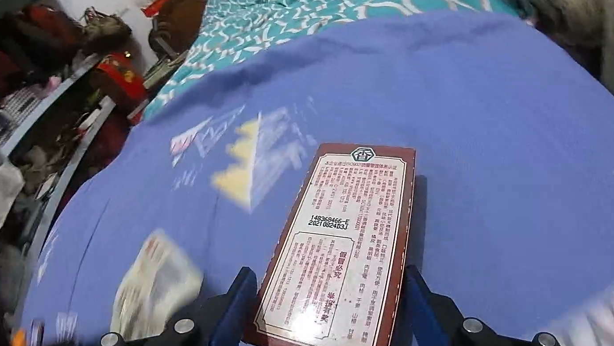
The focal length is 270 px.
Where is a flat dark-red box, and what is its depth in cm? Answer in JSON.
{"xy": [353, 233], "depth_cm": 11.9}
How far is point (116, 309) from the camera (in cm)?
13.3
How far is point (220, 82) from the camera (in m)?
0.374
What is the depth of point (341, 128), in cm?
22.3
